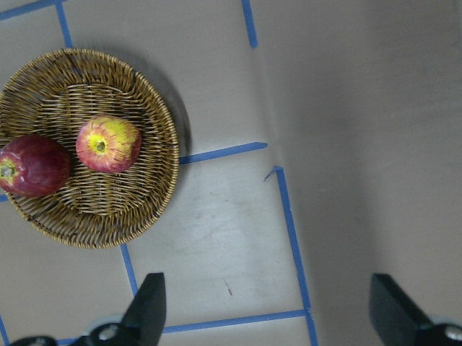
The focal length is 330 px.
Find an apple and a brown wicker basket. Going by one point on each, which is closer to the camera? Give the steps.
Apple: pixel (108, 144), depth ≈ 38.7 cm
Brown wicker basket: pixel (66, 86), depth ≈ 43.9 cm
Comparison: 38.7 < 43.9
Closer to the camera: apple
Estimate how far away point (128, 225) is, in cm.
44.7
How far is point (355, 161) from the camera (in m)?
0.42
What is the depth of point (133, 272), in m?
0.48
